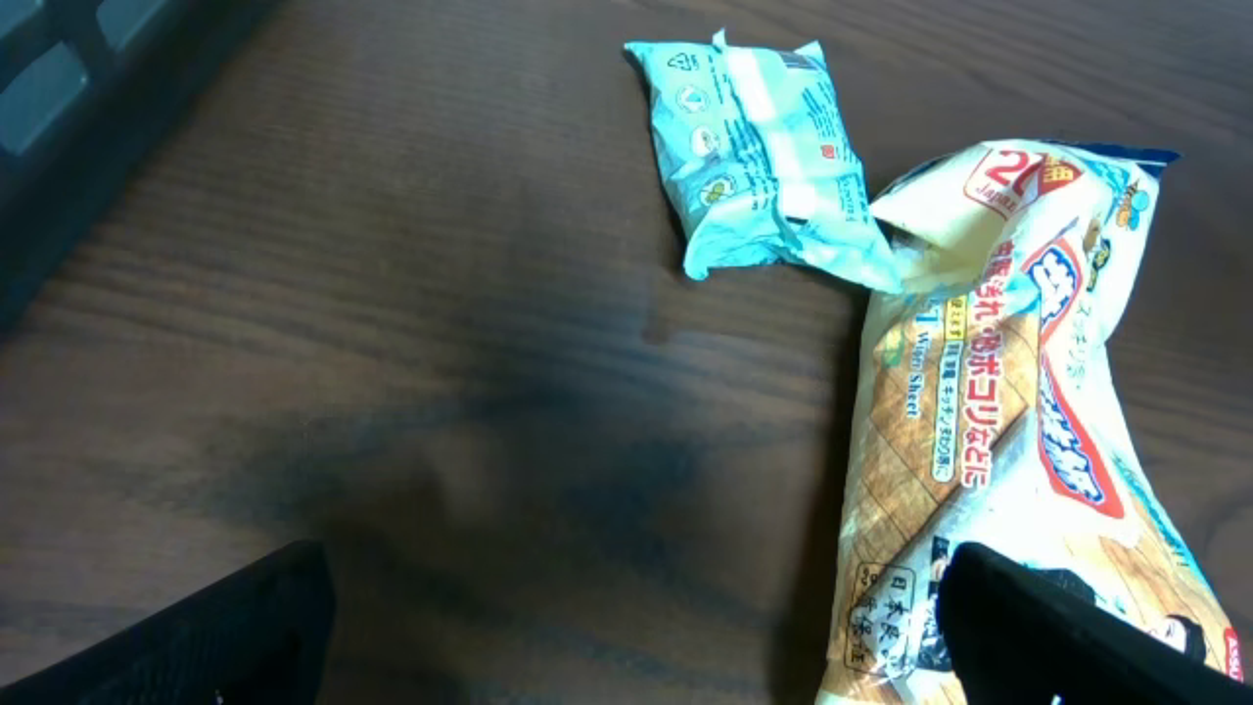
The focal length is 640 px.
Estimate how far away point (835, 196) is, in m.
0.212
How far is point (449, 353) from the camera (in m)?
0.196
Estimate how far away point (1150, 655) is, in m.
0.061
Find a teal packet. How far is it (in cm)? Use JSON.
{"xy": [754, 145], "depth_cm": 21.7}
